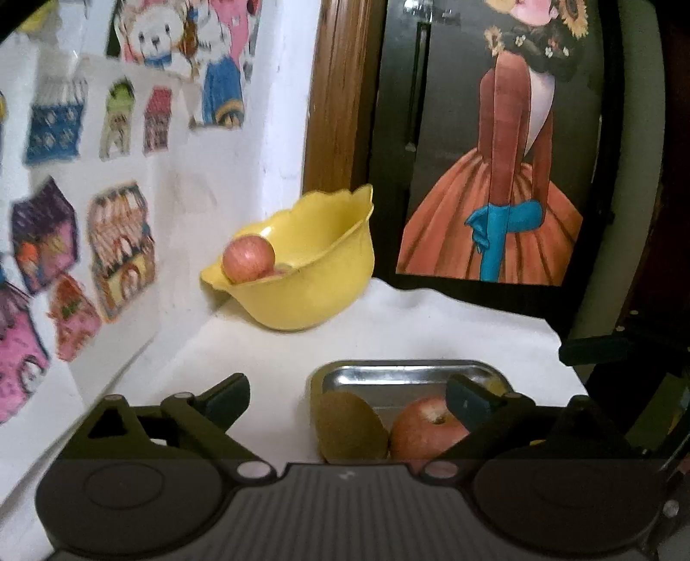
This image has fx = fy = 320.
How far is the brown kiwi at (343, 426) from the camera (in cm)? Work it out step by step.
Actual span ≈ 4.6 cm
Opposite edges: (315, 428), (382, 424)
Span in pixels = √((382 − 315)² + (428 − 424)²) = 67 px
Distance = focal length × actual span ÷ span in pixels = 320 × 4.6 ÷ 67 = 22.0 cm
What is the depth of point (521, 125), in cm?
64.4
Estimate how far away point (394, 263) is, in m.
0.797
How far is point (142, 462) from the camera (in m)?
0.053
